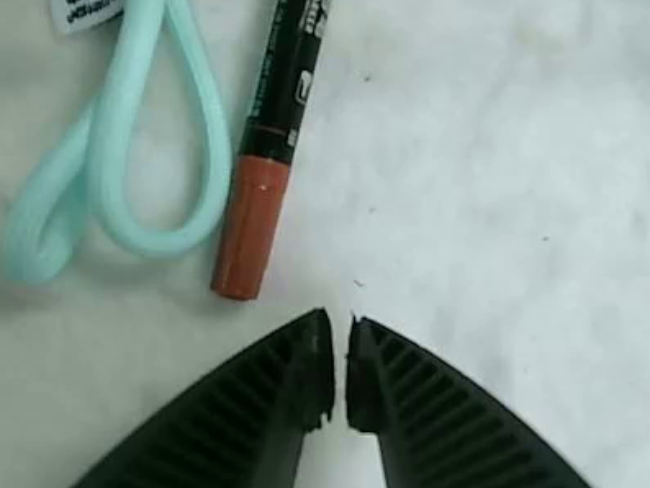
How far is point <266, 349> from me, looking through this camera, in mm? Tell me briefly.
Point <266, 349> has a depth from the camera of 126 mm.
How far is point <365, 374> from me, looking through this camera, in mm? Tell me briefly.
Point <365, 374> has a depth from the camera of 126 mm.
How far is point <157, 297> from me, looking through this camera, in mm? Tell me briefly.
Point <157, 297> has a depth from the camera of 156 mm.
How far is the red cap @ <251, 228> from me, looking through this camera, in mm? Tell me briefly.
The red cap @ <251, 228> has a depth from the camera of 152 mm.
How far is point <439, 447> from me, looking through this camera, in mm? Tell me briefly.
Point <439, 447> has a depth from the camera of 100 mm.
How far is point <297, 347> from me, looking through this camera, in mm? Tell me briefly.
Point <297, 347> has a depth from the camera of 126 mm.
